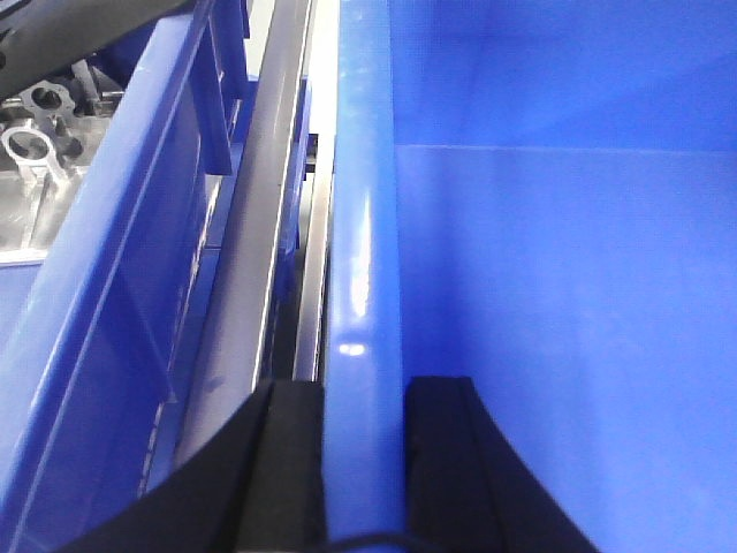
depth to the dark metal rail near x=248, y=289: 0.35 m
pixel x=258, y=532-pixel x=640, y=330 closer to camera: pixel x=258, y=532
range to pixel x=538, y=25: 0.27 m
pixel x=153, y=535 depth (from camera): 0.07 m
camera depth of pixel x=209, y=364: 0.32 m
